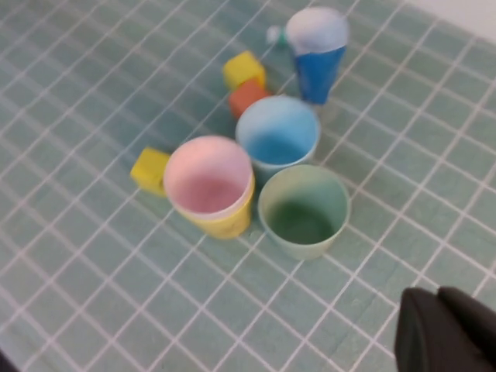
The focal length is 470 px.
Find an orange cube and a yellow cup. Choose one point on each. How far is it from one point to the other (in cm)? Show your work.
Orange cube: at (250, 92), depth ≈ 50.5 cm
Yellow cup: at (209, 178), depth ≈ 47.0 cm
Difference across the image ≈ 10.3 cm
Depth difference = 50.5 − 47.0 = 3.5 cm
Distance = √(difference across the image² + depth difference²) = √(10.3² + 3.5²) = 10.9 cm
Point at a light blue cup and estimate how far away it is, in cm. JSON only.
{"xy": [277, 131], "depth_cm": 48.4}
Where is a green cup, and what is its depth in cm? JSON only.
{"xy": [304, 201], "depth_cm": 46.7}
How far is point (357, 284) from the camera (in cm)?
43.7
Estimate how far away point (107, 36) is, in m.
0.599
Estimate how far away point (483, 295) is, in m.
0.422
